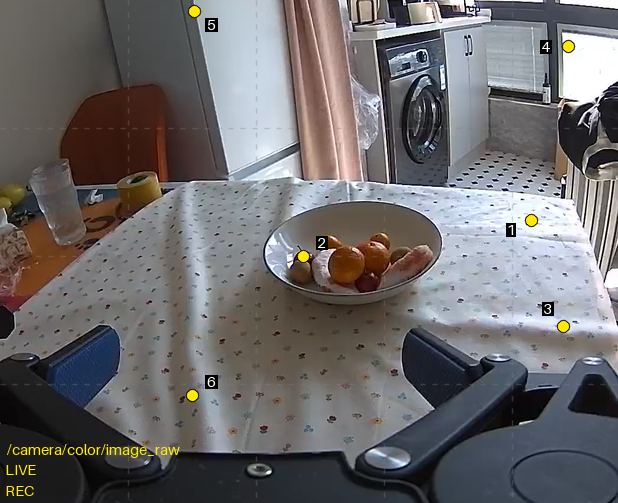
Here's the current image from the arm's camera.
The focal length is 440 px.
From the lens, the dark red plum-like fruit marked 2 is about 51.7 cm away.
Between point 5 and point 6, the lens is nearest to point 6.
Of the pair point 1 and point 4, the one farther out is point 4.
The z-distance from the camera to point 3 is 38.1 cm.
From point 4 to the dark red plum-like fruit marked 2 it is 274.1 cm.
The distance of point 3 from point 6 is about 35.8 cm.
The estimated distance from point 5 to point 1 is 100.7 cm.
